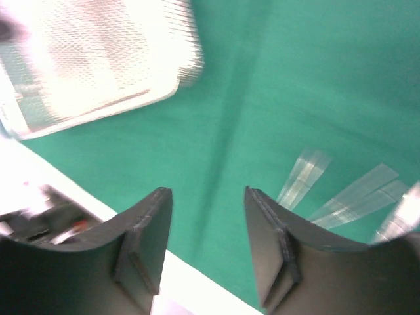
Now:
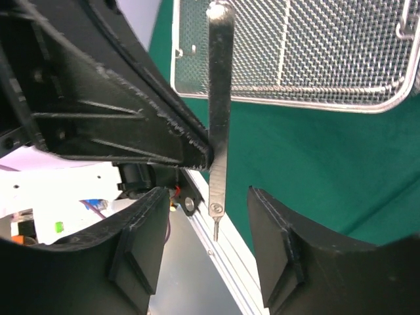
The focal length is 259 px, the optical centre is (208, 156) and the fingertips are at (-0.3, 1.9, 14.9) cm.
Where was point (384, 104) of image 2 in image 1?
[166, 94]
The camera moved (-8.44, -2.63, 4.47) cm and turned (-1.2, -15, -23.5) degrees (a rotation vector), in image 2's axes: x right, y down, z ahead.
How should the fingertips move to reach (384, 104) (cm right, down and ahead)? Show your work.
Same point in image 1: (166, 94)
Lens distortion: small
With the camera's turn undone = (166, 94) rotated by (1.2, 15, 23.5) degrees = (262, 90)
Disparity in x = 262 − 384 = -122 px
Pixels from centre = 262 − 208 = 54 px
Depth = (focal length × move right − pixels from centre × move ahead) ÷ disparity = (259 × (-8.44) − 54 × 4.47) ÷ (-122) = (-2185.96 − 241.38) ÷ (-122) = -2427.34 ÷ (-122) = 19.9 cm
Right of the camera ≈ 13.7 cm
Down from the camera ≈ -4.0 cm
From the fingertips = (right, down, depth) − fingertips = (13.7, -4.0, 19.9) − (-0.3, 1.9, 14.9) = (14.0, -5.9, 5.0) cm
Between the fingers? no
